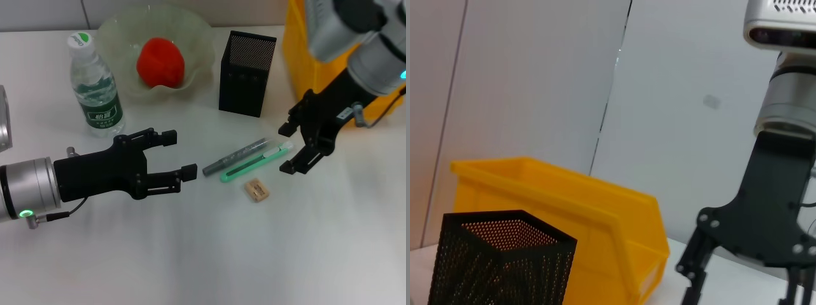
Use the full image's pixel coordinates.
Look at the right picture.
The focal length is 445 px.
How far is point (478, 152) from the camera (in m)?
0.568
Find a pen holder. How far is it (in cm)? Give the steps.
Pixel: (497, 287)
Opposite edges: (433, 274), (563, 297)
Apparent size = sqrt((563 - 433)**2 + (297 - 274)**2) = 132 px
True size ~ 9.6 cm
Distance = focal length * true size / apparent size = 445 * 9.6 / 132 = 32.4 cm
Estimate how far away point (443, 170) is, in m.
0.523
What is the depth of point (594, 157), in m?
0.898
